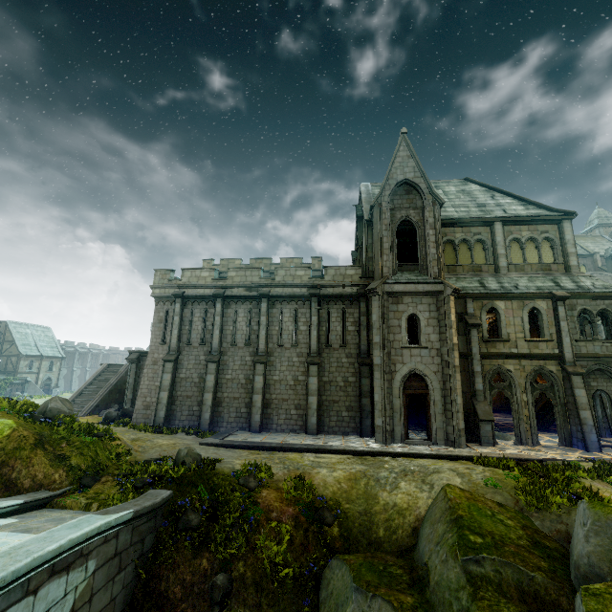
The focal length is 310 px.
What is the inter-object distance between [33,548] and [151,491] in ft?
13.4

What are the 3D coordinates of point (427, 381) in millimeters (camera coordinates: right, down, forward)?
(6736, 4147, 16906)

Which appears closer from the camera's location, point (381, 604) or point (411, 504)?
point (381, 604)

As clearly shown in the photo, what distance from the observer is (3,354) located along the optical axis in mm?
53375

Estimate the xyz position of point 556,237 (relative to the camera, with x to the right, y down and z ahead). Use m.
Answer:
(16.41, -4.49, 20.08)

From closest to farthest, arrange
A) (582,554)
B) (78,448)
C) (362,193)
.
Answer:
(582,554), (78,448), (362,193)

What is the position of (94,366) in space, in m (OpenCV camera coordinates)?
(-51.78, 14.85, 74.81)

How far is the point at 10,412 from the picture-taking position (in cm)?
1105

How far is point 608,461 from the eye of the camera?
44.6 ft

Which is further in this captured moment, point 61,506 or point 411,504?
point 411,504

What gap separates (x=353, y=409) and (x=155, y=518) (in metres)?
12.4

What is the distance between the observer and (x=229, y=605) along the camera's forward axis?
798 centimetres

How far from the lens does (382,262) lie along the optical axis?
18500 millimetres

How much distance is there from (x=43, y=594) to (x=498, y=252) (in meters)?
24.2

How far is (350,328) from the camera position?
20172 millimetres

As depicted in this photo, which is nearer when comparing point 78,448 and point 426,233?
point 78,448

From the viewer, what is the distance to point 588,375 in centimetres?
1717

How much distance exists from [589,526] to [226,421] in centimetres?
1732

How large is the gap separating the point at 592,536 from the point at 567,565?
1384mm

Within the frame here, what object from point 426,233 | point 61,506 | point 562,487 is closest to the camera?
point 61,506

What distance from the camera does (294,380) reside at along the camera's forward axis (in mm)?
19719

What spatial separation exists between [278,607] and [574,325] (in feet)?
65.1

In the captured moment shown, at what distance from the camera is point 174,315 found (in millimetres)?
21422
